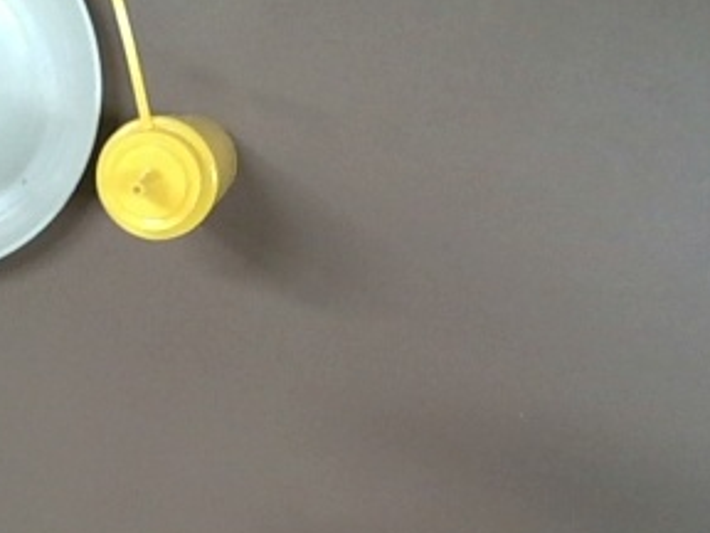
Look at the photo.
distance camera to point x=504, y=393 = 538 millimetres
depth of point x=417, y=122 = 513 millimetres
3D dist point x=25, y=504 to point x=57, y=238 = 158 millimetres
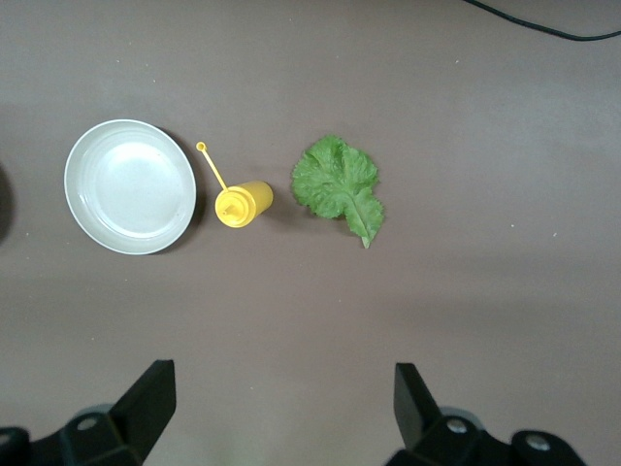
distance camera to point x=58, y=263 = 603 millimetres
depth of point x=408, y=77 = 524 millimetres
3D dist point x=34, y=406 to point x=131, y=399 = 732 millimetres
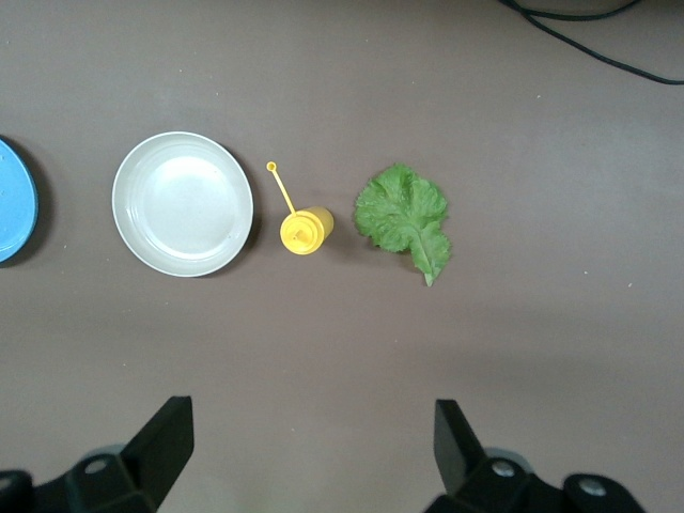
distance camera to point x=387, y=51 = 544 millimetres
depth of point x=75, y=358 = 639 millimetres
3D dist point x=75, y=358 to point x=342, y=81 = 580 millimetres
